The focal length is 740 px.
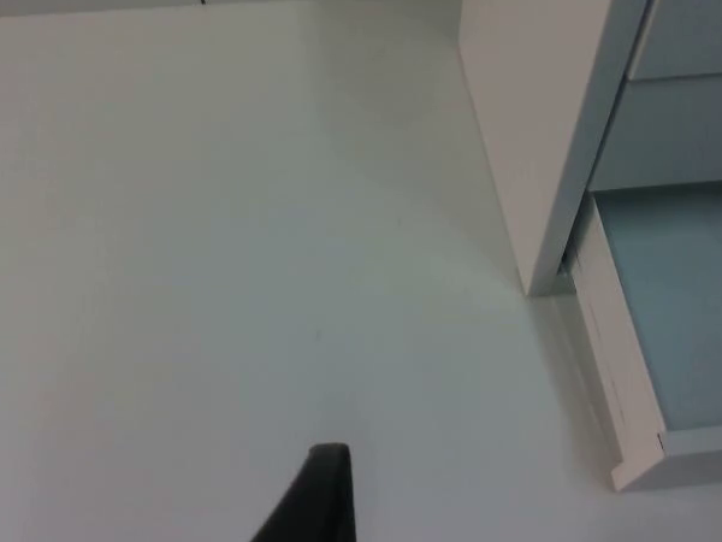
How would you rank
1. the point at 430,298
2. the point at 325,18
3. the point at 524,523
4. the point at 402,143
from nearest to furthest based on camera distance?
the point at 524,523 < the point at 430,298 < the point at 402,143 < the point at 325,18

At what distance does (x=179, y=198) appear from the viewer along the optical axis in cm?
53.1

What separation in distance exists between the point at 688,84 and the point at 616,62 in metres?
0.04

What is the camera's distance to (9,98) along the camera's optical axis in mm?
598

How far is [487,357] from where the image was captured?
1.466ft

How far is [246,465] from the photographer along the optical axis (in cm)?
40.9

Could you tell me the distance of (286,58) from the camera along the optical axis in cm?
62.2

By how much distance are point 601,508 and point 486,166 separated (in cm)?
25.6

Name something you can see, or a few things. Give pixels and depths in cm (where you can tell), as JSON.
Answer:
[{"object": "open drawer", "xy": [654, 349]}, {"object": "cabinet", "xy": [521, 131], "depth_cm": 44.6}]

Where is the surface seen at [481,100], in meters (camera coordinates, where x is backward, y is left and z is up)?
(-0.551, -0.090, 0.126)

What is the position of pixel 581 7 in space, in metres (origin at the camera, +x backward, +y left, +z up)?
(-0.328, -0.097, 0.115)

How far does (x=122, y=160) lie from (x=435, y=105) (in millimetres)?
242

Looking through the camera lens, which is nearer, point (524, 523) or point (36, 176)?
point (524, 523)

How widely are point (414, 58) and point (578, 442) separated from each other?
1.148 feet

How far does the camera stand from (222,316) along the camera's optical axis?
0.47m

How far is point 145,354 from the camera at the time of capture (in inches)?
17.87

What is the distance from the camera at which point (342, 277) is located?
0.49 m

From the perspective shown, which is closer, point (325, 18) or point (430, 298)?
point (430, 298)
